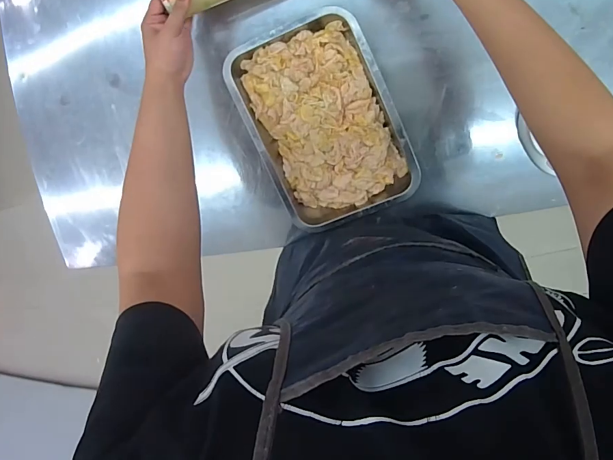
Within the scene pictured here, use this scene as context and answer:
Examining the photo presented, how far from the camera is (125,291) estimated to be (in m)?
0.42

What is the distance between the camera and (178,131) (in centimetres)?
50.0

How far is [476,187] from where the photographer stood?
658 mm

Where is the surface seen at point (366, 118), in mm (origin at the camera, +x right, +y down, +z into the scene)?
(90, -166, 606)

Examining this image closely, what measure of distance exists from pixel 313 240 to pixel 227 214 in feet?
0.52

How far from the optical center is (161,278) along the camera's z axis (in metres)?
0.42

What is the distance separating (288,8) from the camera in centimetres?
58.2

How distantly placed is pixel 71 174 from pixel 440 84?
685 millimetres

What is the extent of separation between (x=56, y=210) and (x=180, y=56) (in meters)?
0.48

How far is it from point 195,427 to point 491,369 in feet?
0.61

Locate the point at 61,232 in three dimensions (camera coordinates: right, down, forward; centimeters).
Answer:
(-51.2, 1.3, 77.5)

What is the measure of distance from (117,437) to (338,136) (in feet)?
1.66

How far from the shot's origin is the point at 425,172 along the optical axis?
67.0 centimetres

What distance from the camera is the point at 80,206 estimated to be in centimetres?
74.3

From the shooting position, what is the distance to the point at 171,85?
1.613 feet

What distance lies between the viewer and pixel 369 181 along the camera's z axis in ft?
2.10

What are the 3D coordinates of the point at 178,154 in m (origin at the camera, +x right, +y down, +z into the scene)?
(-0.156, -0.091, 0.492)
